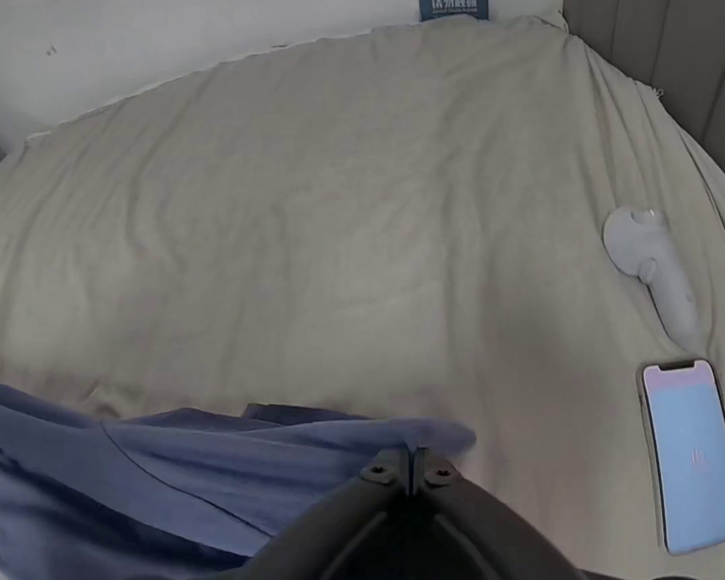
Query: Let me know whether the surface at [686, 402] is farther from the camera than 3 in.
(1) No
(2) Yes
Result: 2
Query: What's the distance to the surface at [449, 572] from the camera position?
(1) 1.4 in
(2) 2.7 in
(3) 5.4 in
Result: 2
Query: What distance separates the surface at [446, 261] from the camera?
(1) 7.6 in
(2) 4.5 in
(3) 12.9 in
Result: 3
Query: Which object has the greater depth, the surface at [485, 287] or the surface at [241, 21]?
(1) the surface at [485, 287]
(2) the surface at [241, 21]
Result: 2
Query: Measure the straight-line distance from the surface at [449, 572] to the surface at [241, 21].
(1) 46.1 in
(2) 73.5 in
Result: 1
Query: Depth estimate for the surface at [665, 130], please.
(1) 1.9 in
(2) 13.1 in
(3) 3.6 in
(4) 6.9 in
Result: 2
